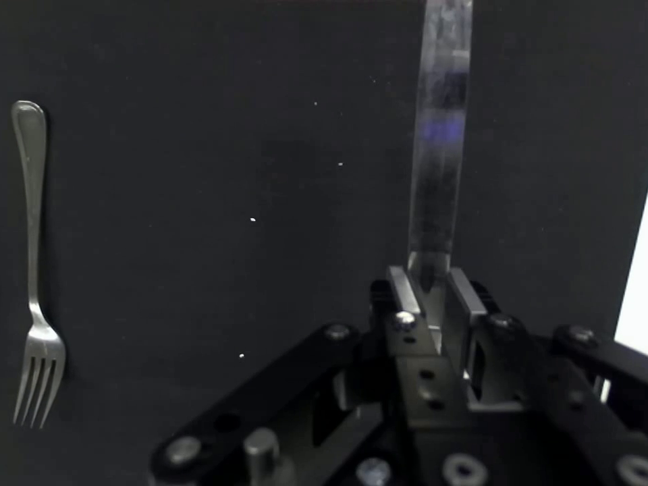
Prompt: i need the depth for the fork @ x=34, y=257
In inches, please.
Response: around 11.2 inches

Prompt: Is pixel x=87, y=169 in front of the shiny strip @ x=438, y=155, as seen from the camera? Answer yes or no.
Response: no

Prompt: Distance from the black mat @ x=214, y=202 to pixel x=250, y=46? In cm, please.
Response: around 8.0 centimetres

